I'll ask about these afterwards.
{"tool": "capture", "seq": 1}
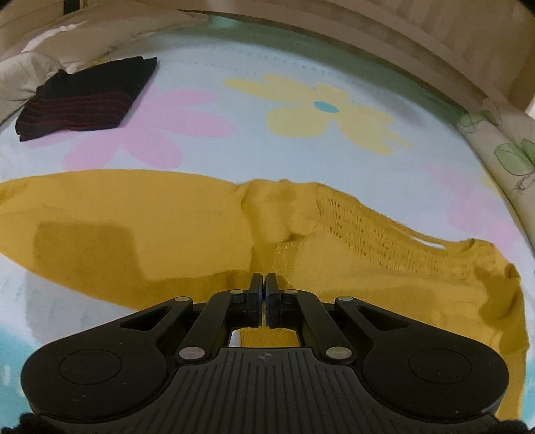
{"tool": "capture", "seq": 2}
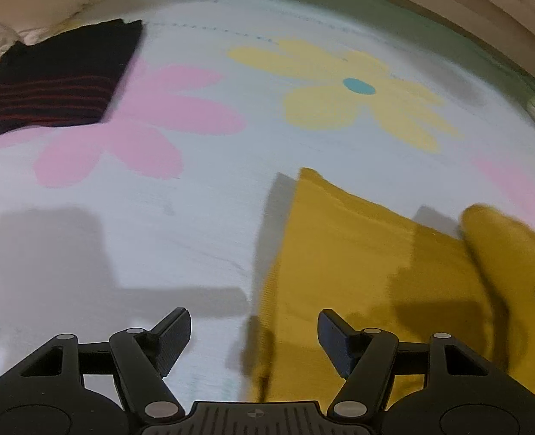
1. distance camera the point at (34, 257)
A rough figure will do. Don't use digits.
one hundred ninety-four millimetres
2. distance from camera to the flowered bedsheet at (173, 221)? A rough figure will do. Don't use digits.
two hundred thirty-seven millimetres
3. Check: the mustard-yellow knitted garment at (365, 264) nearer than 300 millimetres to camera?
yes
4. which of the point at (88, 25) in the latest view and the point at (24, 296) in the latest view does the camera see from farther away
the point at (88, 25) in the latest view
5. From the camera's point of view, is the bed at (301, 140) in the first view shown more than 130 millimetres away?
yes
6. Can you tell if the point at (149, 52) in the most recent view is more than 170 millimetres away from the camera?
yes
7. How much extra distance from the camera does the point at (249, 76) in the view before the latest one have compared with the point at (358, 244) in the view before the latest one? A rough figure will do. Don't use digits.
one hundred eighty-seven millimetres
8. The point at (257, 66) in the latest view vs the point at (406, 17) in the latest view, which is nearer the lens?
the point at (257, 66) in the latest view
